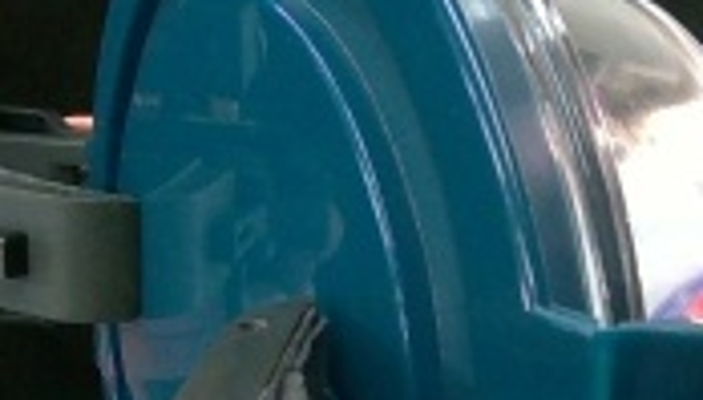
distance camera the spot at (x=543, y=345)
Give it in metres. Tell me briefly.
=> Approximately 0.071 meters.
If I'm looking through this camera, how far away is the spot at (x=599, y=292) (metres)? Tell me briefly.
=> Close to 0.075 meters.
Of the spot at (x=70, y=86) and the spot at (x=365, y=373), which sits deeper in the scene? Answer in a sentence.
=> That would be the spot at (x=70, y=86).
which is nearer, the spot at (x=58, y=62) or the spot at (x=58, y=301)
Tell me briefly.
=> The spot at (x=58, y=301), by the look of it.
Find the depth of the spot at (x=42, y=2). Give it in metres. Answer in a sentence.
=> It's about 1.077 meters away.
